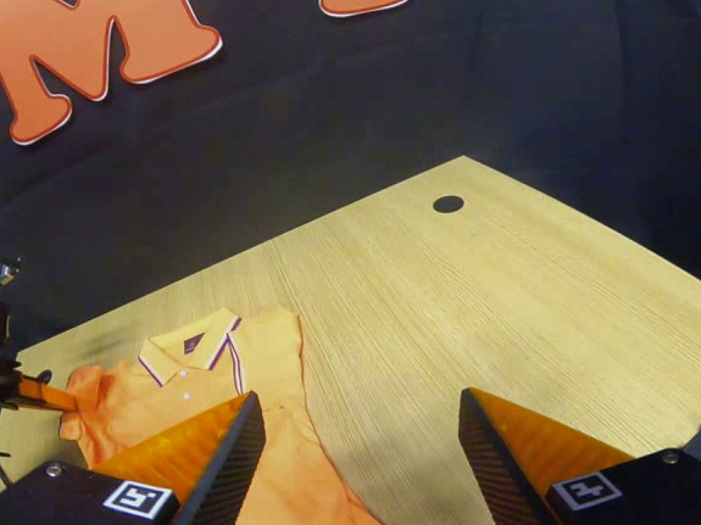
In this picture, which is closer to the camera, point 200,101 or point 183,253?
point 200,101

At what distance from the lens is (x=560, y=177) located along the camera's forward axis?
34.15 inches

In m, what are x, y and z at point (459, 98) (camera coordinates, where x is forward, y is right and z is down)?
(0.654, 0.205, -0.346)

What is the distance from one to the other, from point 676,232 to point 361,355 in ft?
2.646

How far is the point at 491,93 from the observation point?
0.668 meters

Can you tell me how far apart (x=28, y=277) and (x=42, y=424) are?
31.1 centimetres

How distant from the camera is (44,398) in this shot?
36.6 centimetres

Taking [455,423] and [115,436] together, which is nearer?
[455,423]

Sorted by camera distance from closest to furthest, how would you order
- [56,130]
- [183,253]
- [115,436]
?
[115,436] → [56,130] → [183,253]

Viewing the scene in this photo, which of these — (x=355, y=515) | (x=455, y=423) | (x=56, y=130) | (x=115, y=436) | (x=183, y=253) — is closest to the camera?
(x=355, y=515)

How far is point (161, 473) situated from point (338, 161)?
2.072 ft

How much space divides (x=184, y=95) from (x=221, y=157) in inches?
5.11

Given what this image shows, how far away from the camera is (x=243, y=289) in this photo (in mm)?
600

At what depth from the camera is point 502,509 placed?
3.41 inches

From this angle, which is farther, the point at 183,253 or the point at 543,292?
the point at 183,253

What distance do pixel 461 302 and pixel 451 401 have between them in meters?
0.146

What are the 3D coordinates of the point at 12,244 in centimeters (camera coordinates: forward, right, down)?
(50.0, -59.6, -2.3)

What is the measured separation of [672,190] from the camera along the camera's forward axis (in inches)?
24.93

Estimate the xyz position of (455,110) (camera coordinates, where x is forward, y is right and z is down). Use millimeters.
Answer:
(670, 200, -324)

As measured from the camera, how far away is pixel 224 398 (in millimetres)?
416

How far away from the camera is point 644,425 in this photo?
0.242 metres

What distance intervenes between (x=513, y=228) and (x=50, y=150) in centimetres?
71.1

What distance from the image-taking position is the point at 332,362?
432mm
